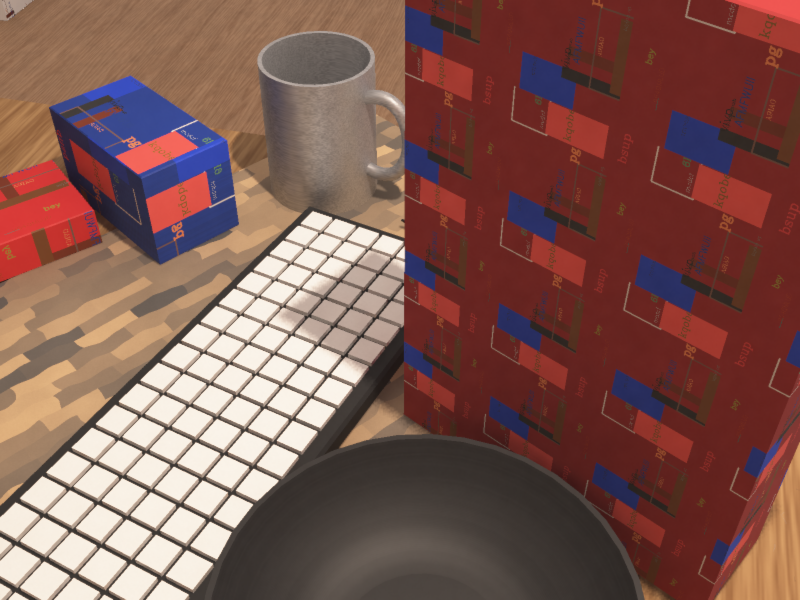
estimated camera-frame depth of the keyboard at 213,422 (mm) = 533
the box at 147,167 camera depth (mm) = 618
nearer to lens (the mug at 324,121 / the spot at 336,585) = spot at 336,585
